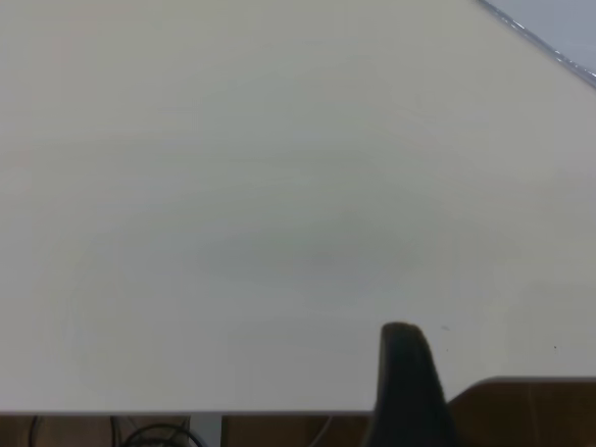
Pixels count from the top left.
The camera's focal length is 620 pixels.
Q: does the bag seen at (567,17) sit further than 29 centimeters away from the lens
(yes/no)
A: yes
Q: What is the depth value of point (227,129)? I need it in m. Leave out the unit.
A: 0.558
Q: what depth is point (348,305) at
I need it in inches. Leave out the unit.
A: 19.2
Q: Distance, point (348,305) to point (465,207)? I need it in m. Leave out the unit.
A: 0.131
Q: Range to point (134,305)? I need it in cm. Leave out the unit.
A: 49.0
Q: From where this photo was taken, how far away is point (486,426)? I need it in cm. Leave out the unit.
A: 127.9
